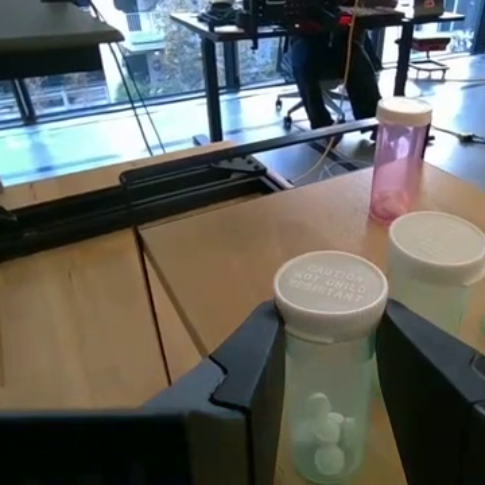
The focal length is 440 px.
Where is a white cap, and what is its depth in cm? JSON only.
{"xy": [330, 283], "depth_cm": 10.3}
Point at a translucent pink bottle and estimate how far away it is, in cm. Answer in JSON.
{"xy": [402, 112], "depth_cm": 20.3}
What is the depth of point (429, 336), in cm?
8.4
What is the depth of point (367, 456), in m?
0.130
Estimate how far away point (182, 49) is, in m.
3.450
